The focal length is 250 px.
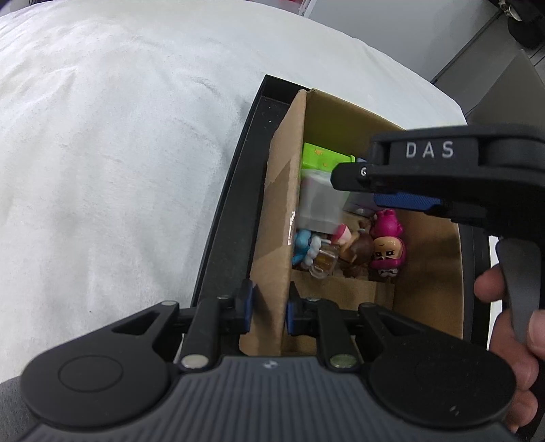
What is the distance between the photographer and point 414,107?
1.314ft

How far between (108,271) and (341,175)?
0.186 metres

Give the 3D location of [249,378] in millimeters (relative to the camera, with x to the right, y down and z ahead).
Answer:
(-5, 36, 53)

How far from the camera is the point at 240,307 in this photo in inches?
4.02

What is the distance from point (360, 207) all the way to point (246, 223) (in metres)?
0.109

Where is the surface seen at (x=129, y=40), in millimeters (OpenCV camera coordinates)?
(-222, -297, 272)

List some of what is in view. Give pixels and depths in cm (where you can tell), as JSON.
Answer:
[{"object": "black tray", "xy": [235, 190], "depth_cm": 22.7}, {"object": "cardboard box", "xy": [276, 218]}]

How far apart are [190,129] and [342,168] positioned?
0.179m

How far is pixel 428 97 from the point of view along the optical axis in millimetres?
445

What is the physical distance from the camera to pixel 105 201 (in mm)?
189

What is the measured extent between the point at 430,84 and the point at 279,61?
451mm

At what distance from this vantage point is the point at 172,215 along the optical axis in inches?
8.01

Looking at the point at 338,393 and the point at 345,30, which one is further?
the point at 345,30

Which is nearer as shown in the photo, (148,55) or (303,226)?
(303,226)

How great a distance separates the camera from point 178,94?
25.1 centimetres

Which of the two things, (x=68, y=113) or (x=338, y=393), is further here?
(x=68, y=113)

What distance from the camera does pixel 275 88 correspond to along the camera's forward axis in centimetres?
27.2

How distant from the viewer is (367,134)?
199mm
